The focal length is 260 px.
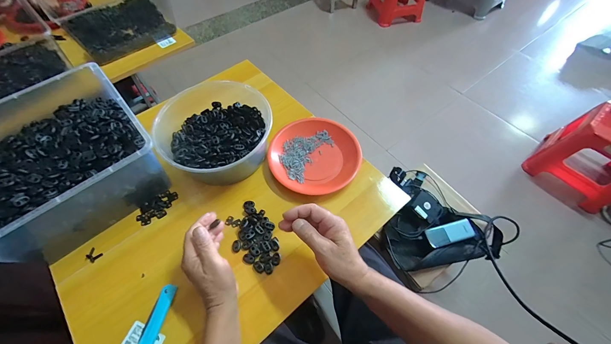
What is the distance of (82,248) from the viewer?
1.565ft

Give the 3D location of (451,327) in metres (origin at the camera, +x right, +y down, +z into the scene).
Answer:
(0.184, 0.196, 0.324)

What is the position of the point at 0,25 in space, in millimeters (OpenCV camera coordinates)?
(-1011, -486, 855)

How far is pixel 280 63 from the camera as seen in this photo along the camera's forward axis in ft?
6.71

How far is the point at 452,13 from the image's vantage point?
182.0cm

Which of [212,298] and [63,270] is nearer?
[212,298]

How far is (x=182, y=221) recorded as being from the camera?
0.51m

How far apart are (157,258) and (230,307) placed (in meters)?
0.20

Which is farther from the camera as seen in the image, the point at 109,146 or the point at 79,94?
the point at 79,94

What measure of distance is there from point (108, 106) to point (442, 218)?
92.9 centimetres

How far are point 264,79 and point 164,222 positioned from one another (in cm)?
44.0

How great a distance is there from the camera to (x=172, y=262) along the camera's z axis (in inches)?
18.56

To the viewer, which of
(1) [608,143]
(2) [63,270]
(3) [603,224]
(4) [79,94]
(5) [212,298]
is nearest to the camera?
(5) [212,298]

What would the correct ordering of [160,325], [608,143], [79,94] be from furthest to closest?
[608,143], [79,94], [160,325]

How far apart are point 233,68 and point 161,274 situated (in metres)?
0.56

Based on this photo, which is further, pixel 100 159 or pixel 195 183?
pixel 195 183

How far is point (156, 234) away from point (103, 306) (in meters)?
0.13

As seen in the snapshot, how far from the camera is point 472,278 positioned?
0.92 m

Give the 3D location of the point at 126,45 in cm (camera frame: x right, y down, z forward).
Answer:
(-55.5, -39.1, 80.0)

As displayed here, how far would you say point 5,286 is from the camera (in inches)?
19.41

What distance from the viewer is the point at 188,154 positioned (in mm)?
505

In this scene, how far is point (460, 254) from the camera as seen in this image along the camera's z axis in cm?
70.5

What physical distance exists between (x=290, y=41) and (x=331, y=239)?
195.9 cm
